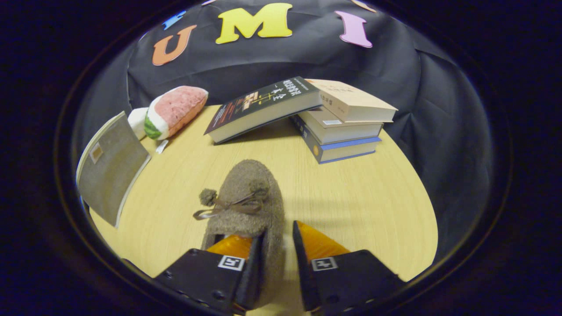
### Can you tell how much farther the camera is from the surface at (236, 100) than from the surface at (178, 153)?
Approx. 8.0 cm.

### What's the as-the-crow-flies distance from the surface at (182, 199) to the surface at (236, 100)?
Approx. 32.8 cm.

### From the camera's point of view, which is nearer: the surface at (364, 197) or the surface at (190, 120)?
The surface at (364, 197).

